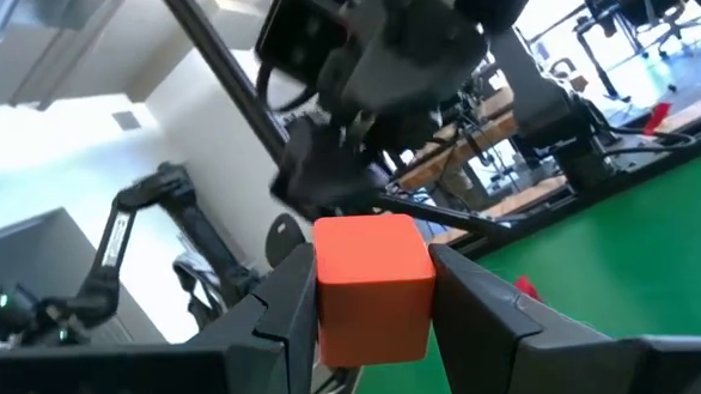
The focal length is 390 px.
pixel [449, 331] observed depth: 8.6 cm
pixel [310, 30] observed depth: 21.8 cm
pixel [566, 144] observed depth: 51.8 cm
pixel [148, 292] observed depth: 264.3 cm
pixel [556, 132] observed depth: 49.7 cm
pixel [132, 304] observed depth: 256.5 cm
